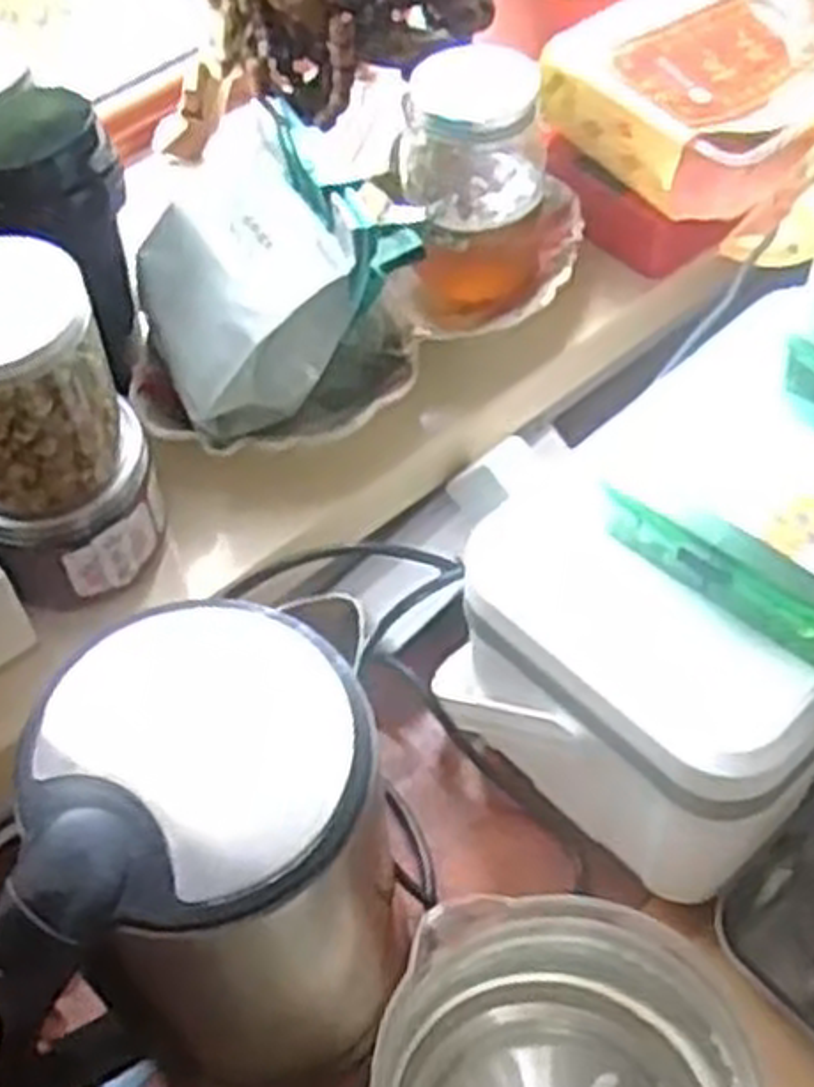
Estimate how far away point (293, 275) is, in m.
0.628
